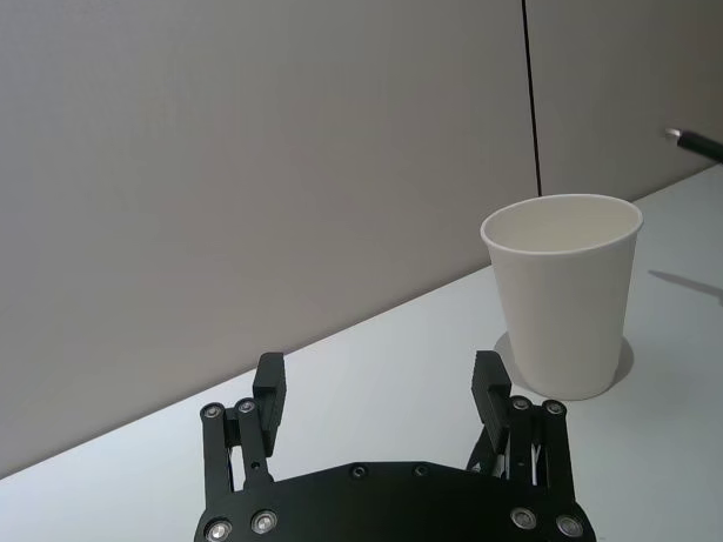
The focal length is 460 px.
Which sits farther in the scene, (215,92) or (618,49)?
(618,49)

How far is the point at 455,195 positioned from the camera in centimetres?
44.9

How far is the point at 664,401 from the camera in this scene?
0.907 ft

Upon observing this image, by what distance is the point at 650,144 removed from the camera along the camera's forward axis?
0.535 metres

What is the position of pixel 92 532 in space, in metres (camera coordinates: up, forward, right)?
(-0.165, 0.290, -0.170)

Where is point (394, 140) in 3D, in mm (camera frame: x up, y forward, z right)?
(114, 404, 29)

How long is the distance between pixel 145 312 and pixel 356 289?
182 mm

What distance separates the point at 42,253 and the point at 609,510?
1.258 ft

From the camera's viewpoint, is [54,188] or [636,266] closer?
[54,188]

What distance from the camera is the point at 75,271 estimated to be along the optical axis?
13.19 inches

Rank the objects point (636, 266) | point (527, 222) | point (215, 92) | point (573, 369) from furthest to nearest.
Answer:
point (636, 266) > point (215, 92) > point (527, 222) > point (573, 369)

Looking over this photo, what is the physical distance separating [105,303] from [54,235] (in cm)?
6.0

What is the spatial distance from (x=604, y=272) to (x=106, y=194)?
32.6 cm

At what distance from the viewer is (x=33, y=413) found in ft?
1.159

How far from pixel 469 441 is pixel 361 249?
19.9 centimetres

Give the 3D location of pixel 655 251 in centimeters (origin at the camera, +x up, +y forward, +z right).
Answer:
(1.9, 43.3, 27.8)

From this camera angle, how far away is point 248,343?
409 mm

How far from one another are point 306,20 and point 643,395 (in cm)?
34.8

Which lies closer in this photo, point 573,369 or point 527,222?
point 573,369

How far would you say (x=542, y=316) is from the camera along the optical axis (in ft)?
0.870

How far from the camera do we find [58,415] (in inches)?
14.23

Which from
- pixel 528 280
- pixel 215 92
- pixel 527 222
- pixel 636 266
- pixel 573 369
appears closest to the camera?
pixel 528 280

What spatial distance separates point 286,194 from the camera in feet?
1.250
